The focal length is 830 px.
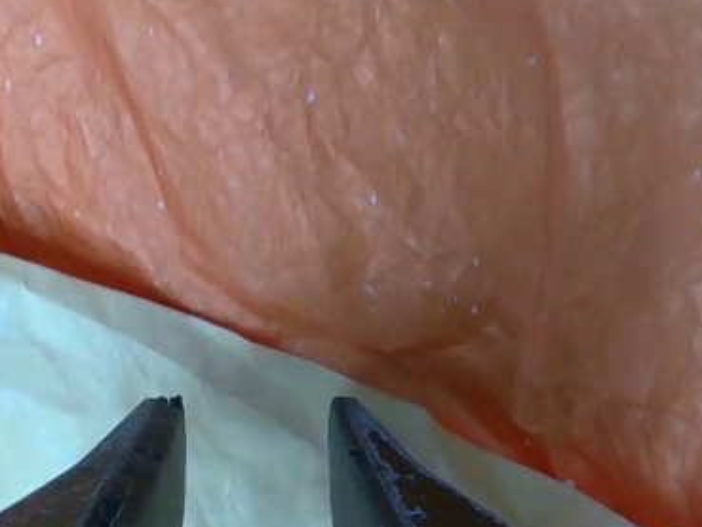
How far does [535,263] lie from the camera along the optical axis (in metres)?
0.135

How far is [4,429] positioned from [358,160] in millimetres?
102

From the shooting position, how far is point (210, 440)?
0.160m

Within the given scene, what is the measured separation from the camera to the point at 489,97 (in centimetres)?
13.5

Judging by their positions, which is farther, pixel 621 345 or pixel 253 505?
pixel 253 505

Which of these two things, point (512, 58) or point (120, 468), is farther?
point (512, 58)

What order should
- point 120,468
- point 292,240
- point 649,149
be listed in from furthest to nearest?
point 292,240 → point 649,149 → point 120,468

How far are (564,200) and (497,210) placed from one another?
0.034 ft

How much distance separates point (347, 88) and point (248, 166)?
0.024 m

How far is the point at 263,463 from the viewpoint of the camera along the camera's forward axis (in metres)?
0.155

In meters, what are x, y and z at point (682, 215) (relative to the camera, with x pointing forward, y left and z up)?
(0.125, -0.048, 0.007)

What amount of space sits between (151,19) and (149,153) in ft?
0.084

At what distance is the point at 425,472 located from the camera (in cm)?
10.6

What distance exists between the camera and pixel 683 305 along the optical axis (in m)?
0.126

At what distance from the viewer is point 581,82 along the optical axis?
0.130 m

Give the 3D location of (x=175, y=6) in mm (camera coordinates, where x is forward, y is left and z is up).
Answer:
(158, 34, 49)

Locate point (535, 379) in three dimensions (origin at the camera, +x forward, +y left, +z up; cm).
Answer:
(13.6, -3.0, -1.9)

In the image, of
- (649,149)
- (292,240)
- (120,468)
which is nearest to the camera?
(120,468)

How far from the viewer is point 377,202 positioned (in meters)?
0.144

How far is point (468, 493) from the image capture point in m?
0.139

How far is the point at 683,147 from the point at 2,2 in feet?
0.455

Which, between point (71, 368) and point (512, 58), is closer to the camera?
point (512, 58)

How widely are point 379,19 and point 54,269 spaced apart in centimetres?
8.6
